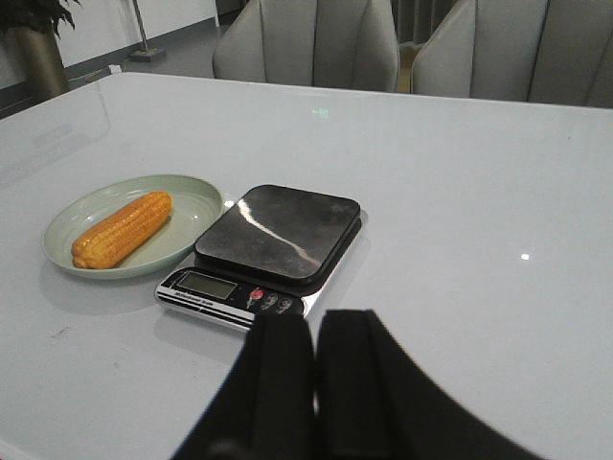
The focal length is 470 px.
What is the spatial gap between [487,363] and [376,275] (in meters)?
0.130

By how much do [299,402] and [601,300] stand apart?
1.423 feet

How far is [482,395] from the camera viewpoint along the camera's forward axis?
35.0cm

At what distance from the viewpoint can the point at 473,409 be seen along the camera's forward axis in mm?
341

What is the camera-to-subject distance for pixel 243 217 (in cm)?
50.0

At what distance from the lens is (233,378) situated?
0.087 meters

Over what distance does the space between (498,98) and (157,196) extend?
863 mm

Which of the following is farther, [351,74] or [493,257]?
[351,74]

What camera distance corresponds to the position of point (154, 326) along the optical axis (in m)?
0.431

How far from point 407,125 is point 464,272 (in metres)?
0.373

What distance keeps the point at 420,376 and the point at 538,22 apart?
115.3 centimetres

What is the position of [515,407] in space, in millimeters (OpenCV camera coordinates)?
(152, 135, 340)

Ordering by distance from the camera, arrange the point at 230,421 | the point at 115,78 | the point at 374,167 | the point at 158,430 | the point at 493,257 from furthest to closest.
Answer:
1. the point at 115,78
2. the point at 374,167
3. the point at 493,257
4. the point at 158,430
5. the point at 230,421

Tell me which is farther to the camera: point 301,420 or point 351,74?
point 351,74

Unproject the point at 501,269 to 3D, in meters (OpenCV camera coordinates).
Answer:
(0.193, 0.050, 0.462)

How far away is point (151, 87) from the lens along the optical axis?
3.429 feet

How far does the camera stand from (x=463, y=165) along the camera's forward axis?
2.112 ft

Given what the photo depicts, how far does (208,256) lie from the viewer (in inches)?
17.72

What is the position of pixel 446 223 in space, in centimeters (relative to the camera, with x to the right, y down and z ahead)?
(16.1, 0.6, 53.2)

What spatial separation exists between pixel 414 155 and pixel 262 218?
11.33 inches

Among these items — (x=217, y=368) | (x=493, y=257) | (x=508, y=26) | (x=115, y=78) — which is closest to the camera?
(x=217, y=368)

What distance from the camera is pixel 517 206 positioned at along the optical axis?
1.812ft

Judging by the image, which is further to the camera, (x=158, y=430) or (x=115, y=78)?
(x=115, y=78)
